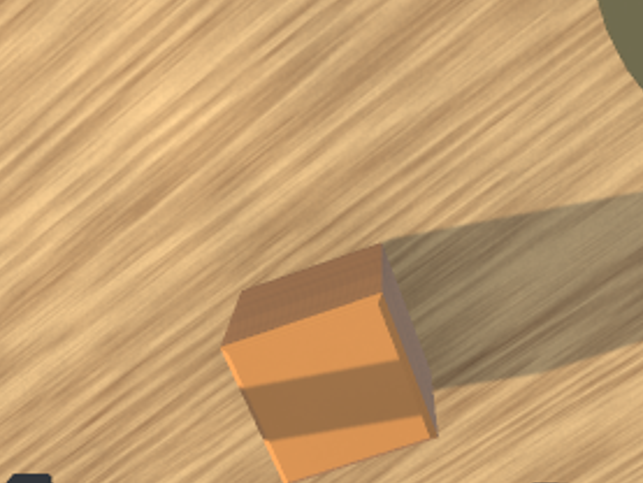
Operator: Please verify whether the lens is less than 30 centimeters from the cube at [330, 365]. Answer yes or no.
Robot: Yes
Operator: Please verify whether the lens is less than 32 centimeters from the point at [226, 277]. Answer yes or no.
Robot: Yes
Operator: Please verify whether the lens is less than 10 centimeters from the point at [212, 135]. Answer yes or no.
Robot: No
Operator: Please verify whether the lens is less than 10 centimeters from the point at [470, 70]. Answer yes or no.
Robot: No
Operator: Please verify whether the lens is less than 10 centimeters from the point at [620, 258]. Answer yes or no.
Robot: No
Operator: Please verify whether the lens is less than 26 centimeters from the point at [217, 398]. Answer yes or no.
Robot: Yes
